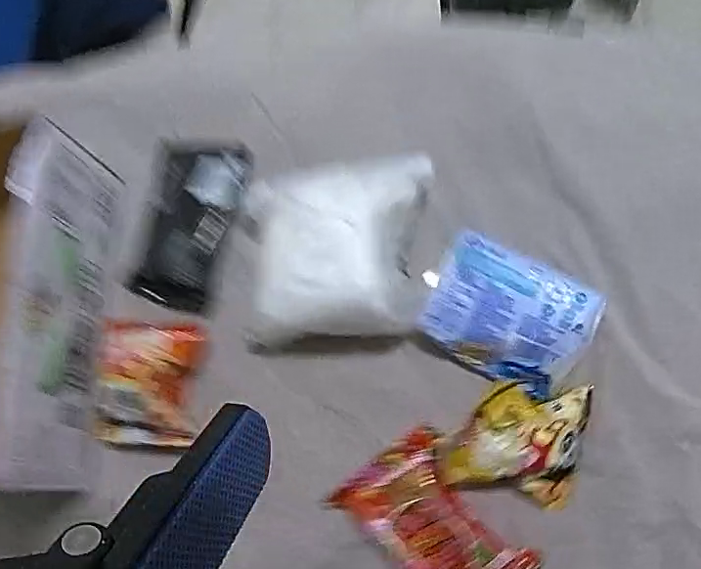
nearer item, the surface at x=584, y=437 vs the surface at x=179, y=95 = the surface at x=584, y=437
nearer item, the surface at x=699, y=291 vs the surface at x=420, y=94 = the surface at x=699, y=291
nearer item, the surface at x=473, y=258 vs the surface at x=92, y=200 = the surface at x=473, y=258
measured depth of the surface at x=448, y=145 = 55 cm
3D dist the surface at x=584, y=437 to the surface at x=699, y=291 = 17 cm
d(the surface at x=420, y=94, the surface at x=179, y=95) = 28 cm
